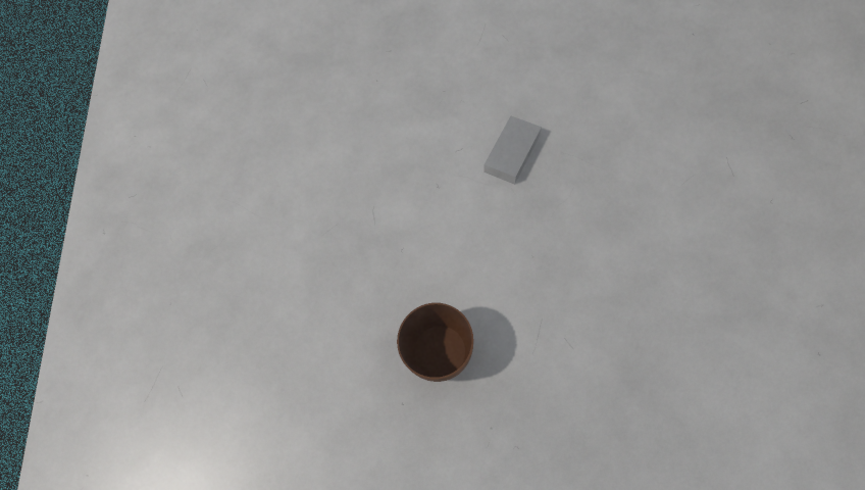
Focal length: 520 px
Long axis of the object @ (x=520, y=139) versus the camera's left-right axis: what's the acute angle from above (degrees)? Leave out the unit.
62
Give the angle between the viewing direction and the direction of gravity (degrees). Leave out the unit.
23
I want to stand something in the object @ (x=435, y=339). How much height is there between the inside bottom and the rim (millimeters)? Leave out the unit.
47
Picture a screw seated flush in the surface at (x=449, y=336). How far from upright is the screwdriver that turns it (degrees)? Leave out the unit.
1
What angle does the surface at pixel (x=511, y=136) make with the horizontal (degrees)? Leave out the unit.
0
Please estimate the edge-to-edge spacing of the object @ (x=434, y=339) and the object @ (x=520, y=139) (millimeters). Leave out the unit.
150
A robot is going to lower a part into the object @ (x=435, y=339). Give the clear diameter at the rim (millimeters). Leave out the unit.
58
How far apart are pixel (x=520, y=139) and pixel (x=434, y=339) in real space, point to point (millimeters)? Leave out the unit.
213
